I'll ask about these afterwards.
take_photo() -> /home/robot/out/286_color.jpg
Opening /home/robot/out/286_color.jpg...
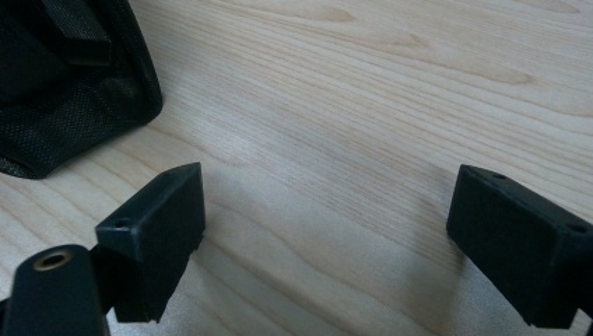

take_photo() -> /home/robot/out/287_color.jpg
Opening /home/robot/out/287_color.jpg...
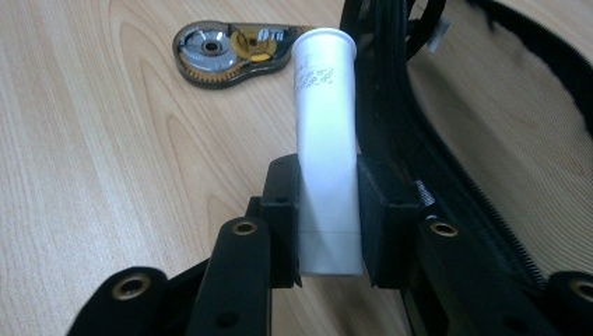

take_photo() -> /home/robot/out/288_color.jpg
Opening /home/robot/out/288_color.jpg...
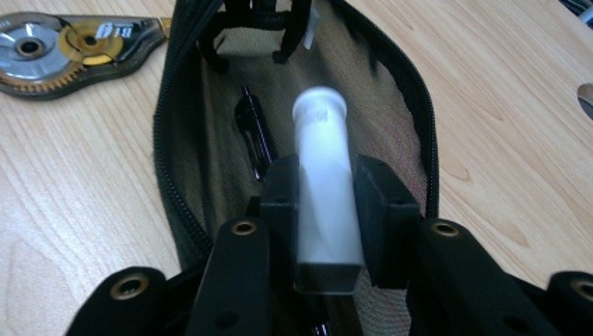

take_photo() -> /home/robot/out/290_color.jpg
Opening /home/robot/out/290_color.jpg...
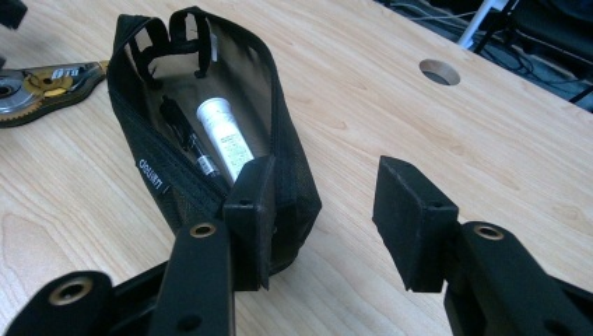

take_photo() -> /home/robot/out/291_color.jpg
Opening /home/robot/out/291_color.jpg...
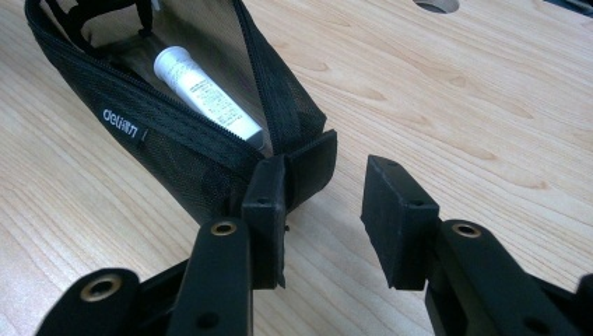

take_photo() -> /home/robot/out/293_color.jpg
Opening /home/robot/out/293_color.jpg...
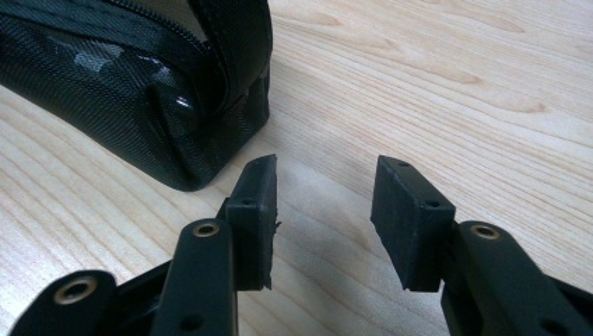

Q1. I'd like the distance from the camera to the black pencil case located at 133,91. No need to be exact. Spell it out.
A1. eight centimetres

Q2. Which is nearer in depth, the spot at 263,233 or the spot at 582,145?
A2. the spot at 263,233

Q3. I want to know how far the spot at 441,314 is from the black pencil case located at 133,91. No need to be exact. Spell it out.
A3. twelve centimetres

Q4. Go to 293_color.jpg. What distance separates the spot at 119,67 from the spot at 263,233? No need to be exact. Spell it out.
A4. six centimetres

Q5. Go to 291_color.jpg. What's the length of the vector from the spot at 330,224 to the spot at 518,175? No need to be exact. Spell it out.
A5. thirteen centimetres

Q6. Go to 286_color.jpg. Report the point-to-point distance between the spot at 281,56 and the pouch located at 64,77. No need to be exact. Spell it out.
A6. eight centimetres

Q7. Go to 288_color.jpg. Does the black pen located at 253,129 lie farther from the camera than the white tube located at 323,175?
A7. yes

